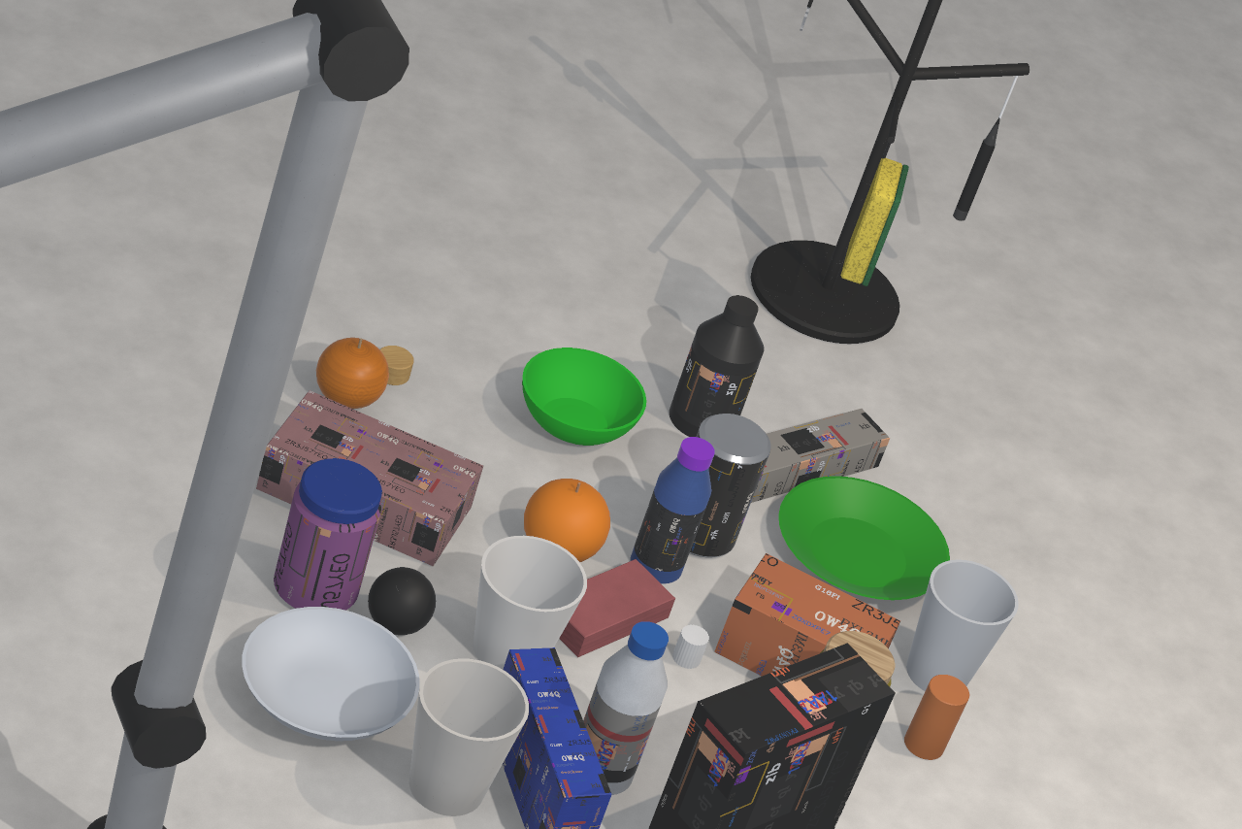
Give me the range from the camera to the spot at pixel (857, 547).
2.60 m

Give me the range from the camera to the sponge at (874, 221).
2.60 m

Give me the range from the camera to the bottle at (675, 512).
2.44 m

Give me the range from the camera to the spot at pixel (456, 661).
2.21 m

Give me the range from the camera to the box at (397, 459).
2.45 m

